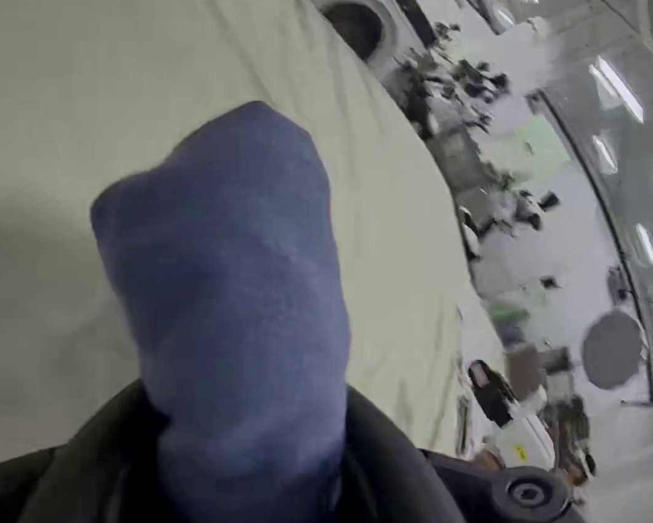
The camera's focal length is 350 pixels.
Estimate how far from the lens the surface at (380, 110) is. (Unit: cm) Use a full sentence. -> The surface at (380, 110) lies at roughly 90.9 cm from the camera.
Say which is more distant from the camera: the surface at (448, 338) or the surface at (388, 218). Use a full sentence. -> Between the surface at (448, 338) and the surface at (388, 218), the greater distance from the camera belongs to the surface at (448, 338).
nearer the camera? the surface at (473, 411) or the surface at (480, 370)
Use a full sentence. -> Checking the surface at (473, 411) against the surface at (480, 370), the one with less depth is the surface at (480, 370).
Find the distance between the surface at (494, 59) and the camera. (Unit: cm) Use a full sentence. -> Along the camera's viewing axis, the surface at (494, 59) is 574.3 cm out.
